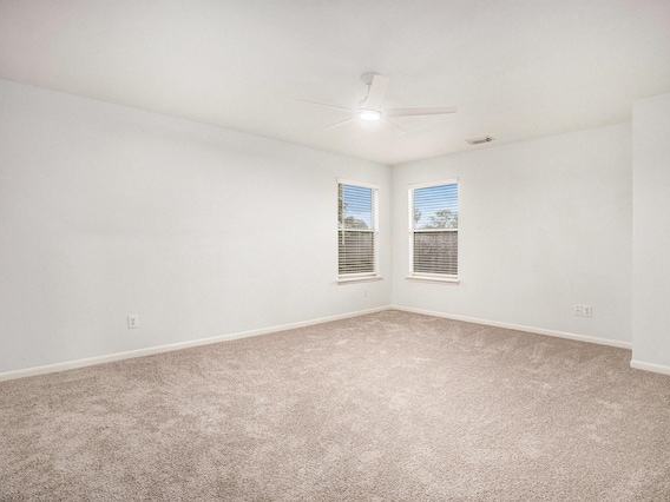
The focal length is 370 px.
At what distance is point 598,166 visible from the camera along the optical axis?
4224mm

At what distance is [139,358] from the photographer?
3.88 meters

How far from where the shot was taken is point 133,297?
394 centimetres

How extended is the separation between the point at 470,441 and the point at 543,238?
3472mm

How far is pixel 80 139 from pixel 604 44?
4502mm

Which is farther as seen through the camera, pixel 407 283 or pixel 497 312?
pixel 407 283

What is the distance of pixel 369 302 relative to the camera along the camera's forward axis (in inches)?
246

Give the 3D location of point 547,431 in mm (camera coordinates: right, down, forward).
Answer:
(1345, 1141, 2244)

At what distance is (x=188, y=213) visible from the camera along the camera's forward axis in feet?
14.2

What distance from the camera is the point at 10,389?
3073mm

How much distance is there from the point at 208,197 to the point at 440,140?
3.09 metres

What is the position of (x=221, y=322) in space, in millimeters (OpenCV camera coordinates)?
(-1386, 875, 4555)

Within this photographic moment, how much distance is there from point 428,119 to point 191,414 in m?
3.58

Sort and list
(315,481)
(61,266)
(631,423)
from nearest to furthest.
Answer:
(315,481) < (631,423) < (61,266)

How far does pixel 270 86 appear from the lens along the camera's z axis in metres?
3.26

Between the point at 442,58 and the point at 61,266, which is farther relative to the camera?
the point at 61,266

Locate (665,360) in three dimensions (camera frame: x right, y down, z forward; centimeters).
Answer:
(304, 100, 321)

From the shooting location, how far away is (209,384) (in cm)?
317

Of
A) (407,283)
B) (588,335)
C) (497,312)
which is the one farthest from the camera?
(407,283)

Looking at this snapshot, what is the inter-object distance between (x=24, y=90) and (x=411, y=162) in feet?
16.3

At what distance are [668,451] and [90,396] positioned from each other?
154 inches

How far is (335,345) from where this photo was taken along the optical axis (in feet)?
14.1

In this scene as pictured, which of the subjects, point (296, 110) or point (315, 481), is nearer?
point (315, 481)
